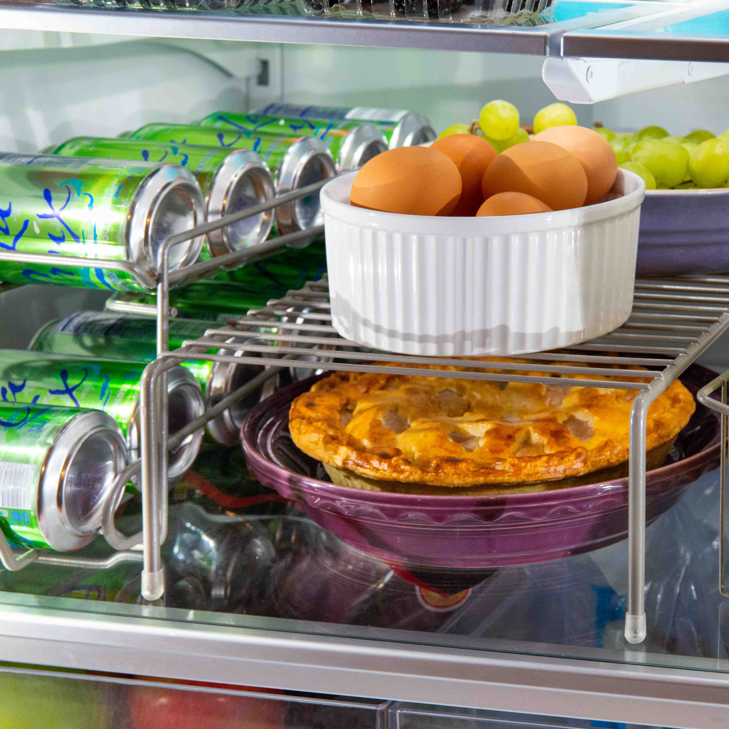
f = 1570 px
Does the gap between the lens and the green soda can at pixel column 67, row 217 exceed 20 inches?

yes

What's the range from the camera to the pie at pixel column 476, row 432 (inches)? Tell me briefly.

Roughly 30 inches from the viewpoint.

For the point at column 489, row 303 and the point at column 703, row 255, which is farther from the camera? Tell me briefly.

The point at column 703, row 255, by depth.

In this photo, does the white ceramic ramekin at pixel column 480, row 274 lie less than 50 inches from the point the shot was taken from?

yes

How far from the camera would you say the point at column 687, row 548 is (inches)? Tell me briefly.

31 inches or so.

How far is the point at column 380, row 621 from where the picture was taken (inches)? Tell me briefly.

Somewhere near 28 inches.

